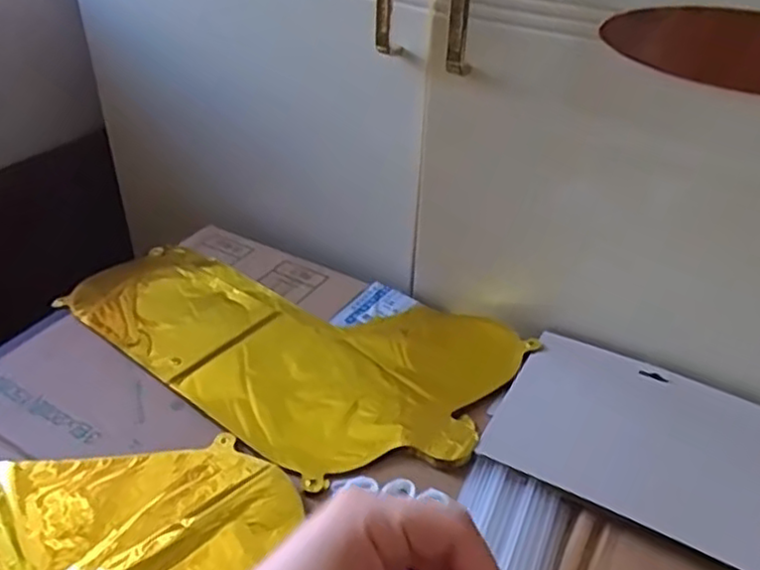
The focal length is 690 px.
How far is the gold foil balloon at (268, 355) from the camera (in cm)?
61.2
